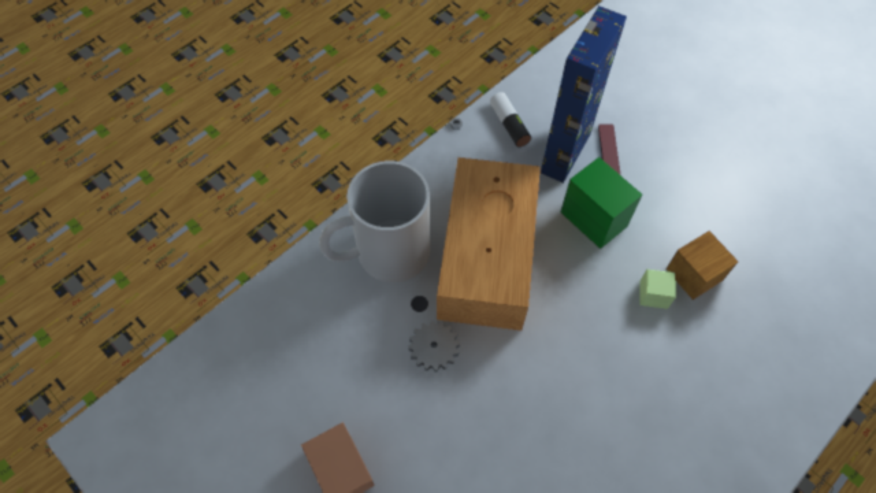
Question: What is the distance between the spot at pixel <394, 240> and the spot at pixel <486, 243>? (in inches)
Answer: 4 inches

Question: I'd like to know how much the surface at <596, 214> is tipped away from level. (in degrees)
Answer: 89°

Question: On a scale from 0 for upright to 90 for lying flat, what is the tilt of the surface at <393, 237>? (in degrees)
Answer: 0°

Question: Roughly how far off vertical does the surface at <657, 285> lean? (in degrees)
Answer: 90°

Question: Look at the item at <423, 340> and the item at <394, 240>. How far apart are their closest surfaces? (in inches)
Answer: 2 inches

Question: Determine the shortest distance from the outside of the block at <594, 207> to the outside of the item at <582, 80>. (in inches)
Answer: 1 inch

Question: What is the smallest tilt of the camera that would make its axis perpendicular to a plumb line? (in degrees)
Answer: 61°

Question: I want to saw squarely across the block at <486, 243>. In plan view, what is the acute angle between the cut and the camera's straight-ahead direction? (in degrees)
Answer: 82°

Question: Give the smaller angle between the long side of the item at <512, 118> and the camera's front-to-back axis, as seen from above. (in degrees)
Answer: 24°

